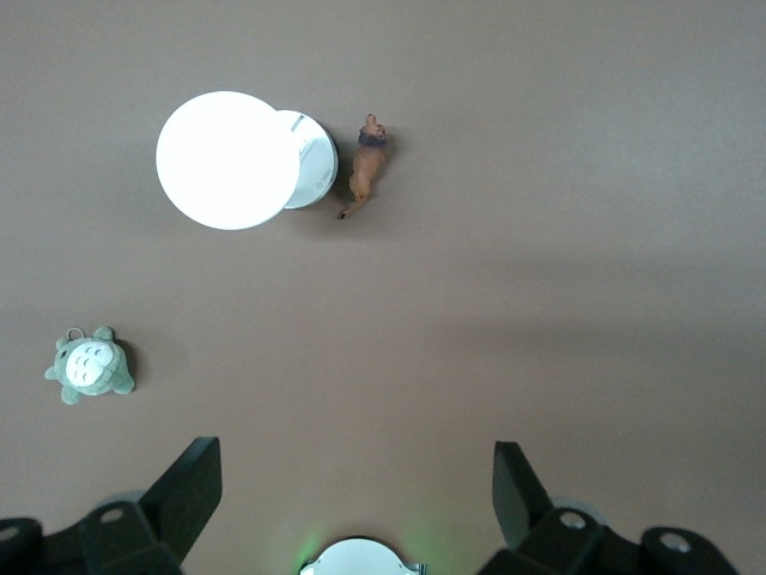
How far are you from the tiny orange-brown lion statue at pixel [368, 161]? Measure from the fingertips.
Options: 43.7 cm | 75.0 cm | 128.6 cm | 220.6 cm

43.7 cm

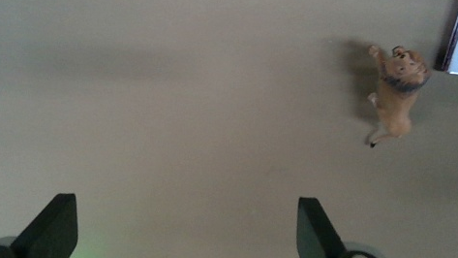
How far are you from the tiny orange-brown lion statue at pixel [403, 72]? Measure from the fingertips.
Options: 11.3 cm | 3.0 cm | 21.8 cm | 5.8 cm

21.8 cm

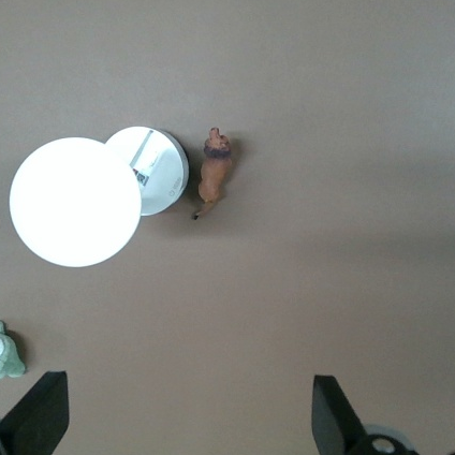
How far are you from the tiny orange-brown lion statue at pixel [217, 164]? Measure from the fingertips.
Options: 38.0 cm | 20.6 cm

38.0 cm

